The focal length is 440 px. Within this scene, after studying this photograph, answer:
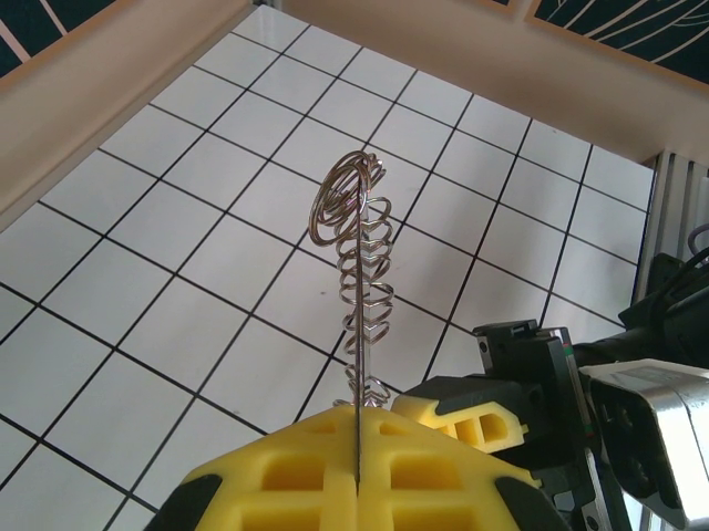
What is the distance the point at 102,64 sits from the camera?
0.56 m

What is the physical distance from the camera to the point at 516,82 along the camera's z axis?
71.3cm

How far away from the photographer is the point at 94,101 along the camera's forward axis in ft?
1.89

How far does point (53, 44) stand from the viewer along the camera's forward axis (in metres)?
0.50

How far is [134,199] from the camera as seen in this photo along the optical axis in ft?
1.76

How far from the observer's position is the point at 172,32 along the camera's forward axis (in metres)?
0.65

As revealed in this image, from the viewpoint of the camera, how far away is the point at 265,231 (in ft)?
1.76

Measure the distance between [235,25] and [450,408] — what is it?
74.7 cm

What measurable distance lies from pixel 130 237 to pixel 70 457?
0.24m

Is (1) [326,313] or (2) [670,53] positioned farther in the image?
(2) [670,53]

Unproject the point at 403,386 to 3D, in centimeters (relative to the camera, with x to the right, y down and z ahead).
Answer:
(5.5, 12.6, 46.4)

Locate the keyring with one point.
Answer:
[356,238]

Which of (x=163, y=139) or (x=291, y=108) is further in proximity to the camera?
(x=291, y=108)

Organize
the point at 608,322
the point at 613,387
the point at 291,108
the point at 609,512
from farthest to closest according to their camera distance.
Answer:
the point at 291,108
the point at 608,322
the point at 609,512
the point at 613,387

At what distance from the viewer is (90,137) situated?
578 mm

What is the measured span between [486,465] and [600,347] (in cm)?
20.3

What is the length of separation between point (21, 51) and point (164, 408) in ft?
1.35

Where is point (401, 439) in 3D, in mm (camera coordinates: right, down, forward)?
(8, 30, 75)
